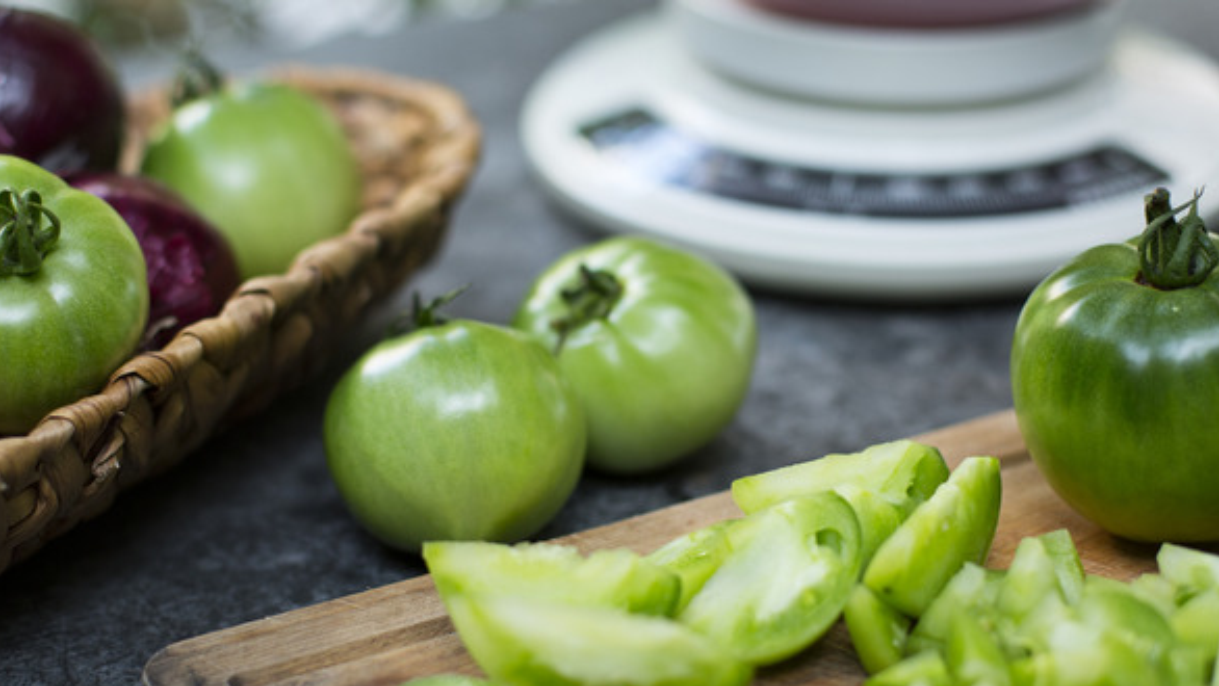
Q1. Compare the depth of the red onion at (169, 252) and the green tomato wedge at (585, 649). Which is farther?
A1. red onion

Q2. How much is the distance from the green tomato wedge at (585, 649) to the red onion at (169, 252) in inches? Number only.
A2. 7

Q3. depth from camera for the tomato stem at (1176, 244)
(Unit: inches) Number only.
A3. 22

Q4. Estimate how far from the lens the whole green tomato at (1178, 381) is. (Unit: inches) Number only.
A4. 21

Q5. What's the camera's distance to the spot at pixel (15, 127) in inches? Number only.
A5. 25

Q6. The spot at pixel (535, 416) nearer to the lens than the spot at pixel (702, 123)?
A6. yes

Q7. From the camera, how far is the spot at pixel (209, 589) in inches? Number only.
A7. 24

